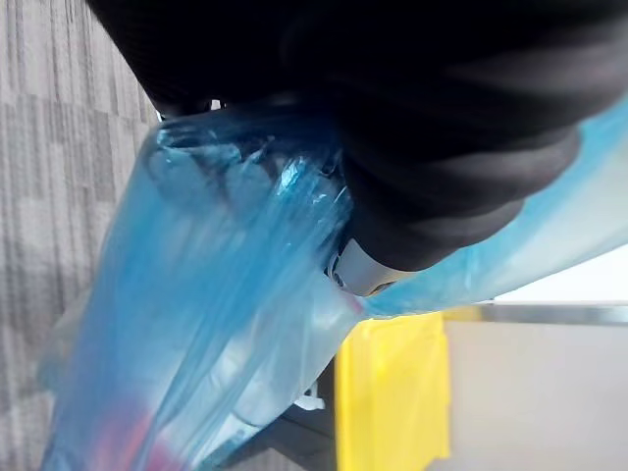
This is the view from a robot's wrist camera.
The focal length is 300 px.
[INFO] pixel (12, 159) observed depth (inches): 18.7
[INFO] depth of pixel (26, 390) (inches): 18.3
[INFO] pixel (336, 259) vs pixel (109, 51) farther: pixel (109, 51)
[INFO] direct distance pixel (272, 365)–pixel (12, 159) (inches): 24.5
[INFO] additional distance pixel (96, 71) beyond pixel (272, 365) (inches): 17.6
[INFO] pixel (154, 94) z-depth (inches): 3.6
